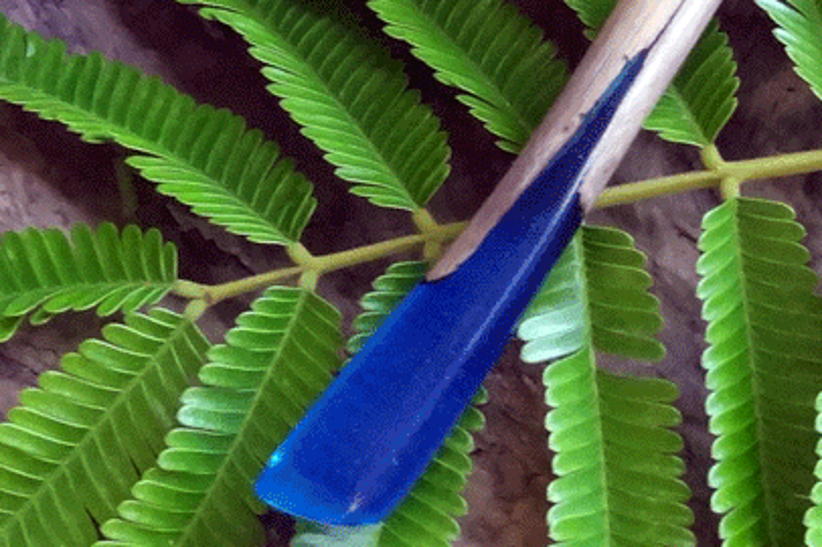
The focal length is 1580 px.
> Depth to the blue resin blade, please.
13.8 cm.
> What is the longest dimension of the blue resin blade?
4.9 cm.
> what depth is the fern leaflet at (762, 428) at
14.2 cm.
